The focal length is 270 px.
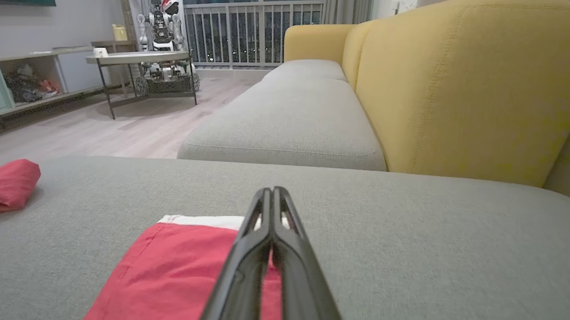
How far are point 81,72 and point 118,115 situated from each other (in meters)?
0.557

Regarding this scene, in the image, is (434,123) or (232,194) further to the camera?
(434,123)

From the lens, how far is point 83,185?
419mm

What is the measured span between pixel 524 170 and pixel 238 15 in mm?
3519

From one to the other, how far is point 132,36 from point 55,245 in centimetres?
319.4

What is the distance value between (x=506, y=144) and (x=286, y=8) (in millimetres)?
3315

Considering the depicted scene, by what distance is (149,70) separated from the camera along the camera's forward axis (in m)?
2.668

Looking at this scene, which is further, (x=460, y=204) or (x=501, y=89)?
(x=501, y=89)

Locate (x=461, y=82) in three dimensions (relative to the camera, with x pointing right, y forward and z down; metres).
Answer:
(0.323, 0.505, -0.143)

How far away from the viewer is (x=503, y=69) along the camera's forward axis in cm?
47.9

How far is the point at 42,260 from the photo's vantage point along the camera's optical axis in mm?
276

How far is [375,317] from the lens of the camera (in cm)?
23.2

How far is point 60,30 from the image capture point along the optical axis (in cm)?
217.7

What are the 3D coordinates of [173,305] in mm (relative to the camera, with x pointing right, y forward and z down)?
(-84, 201, 110)

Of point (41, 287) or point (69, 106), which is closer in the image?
point (41, 287)

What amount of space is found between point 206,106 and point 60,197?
6.537 feet

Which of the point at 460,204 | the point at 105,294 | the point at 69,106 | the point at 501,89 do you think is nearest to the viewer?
the point at 105,294

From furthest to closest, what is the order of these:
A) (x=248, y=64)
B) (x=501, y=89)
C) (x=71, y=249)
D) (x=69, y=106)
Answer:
(x=248, y=64) > (x=69, y=106) > (x=501, y=89) > (x=71, y=249)

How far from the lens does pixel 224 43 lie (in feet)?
11.505

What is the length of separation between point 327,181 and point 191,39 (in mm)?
3737

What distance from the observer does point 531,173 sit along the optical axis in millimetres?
547

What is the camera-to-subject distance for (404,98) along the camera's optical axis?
24.54 inches

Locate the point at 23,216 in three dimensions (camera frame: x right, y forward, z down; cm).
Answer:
(-35.9, 34.0, 7.9)
